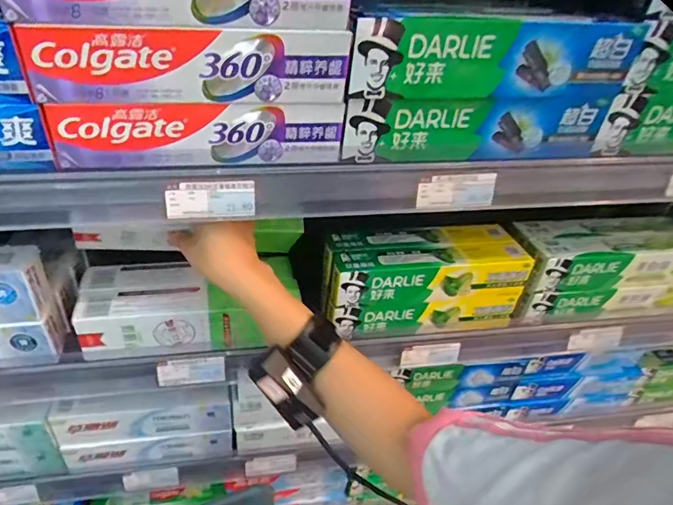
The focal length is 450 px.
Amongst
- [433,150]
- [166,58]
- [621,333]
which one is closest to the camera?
[166,58]

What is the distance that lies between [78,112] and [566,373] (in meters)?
0.757

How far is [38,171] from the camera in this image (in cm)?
32.9

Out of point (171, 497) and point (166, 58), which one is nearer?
point (166, 58)

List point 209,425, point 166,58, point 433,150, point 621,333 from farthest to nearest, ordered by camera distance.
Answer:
point 621,333, point 209,425, point 433,150, point 166,58

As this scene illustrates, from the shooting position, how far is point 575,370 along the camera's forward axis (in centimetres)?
75.1

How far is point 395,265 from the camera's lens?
503mm

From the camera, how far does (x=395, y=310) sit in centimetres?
53.2

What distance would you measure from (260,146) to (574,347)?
52.5 cm

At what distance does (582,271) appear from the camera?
585 millimetres

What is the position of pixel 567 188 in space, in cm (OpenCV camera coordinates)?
(22.8, -6.3, 48.4)

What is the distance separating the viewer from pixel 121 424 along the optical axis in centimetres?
54.5

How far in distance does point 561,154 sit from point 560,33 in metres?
0.109

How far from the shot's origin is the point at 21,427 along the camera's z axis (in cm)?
50.3

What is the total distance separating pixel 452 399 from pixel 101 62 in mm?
634

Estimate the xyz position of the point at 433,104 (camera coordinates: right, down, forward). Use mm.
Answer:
(77, -121, 384)

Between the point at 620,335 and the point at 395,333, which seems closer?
the point at 395,333

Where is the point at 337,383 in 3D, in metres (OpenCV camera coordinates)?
(0.000, 0.115, 0.397)

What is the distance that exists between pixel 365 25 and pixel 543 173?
0.242 m

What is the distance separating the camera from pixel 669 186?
525 mm

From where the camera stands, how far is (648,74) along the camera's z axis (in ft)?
1.514
